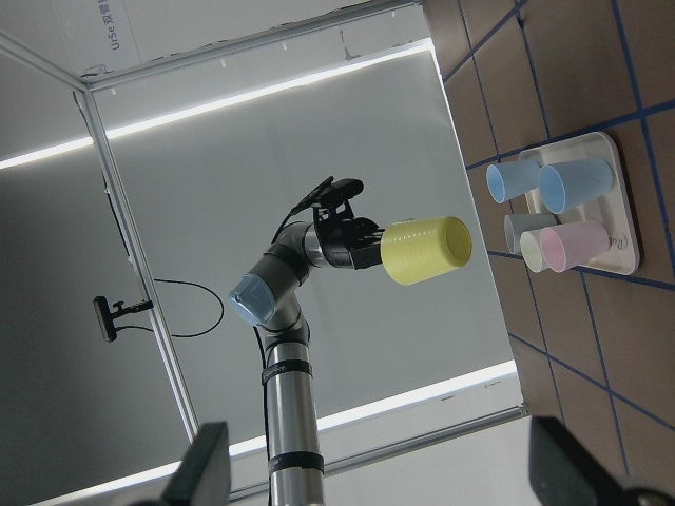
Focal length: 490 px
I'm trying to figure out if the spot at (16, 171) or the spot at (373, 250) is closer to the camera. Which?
spot at (373, 250)

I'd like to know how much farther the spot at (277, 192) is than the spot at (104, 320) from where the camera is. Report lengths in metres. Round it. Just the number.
0.7

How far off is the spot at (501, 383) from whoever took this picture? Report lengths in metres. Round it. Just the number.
2.0

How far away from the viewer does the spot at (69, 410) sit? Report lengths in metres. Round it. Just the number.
2.1

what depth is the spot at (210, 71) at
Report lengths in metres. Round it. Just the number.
1.8

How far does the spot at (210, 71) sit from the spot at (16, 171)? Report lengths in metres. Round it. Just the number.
0.9

